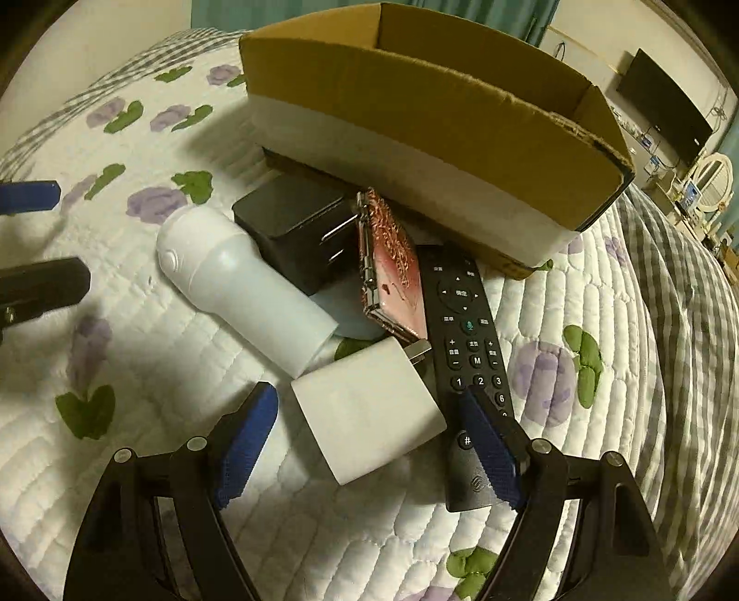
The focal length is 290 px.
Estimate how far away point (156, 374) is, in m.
0.10
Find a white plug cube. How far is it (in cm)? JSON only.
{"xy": [367, 409], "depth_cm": 10.8}
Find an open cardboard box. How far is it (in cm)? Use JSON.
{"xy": [429, 107], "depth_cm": 9.5}
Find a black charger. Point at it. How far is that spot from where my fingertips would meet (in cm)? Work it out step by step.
Where the fingertips would meet: pixel (371, 389), depth ≈ 12.9 cm
Black charger: pixel (288, 227), depth ≈ 10.8 cm
Ahead = object depth - fingertip depth = 10.8 - 12.9 = -2.1 cm
Right of the fingertips ≈ -3.3 cm
Down from the fingertips ≈ -7.0 cm
Straight-line distance = √(ahead² + right² + down²) = √((-2.1)² + (-3.3)² + (-7.0)²) = 8.0 cm
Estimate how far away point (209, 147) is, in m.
0.18
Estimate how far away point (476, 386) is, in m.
0.11
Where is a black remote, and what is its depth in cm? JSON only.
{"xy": [469, 343], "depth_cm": 13.3}
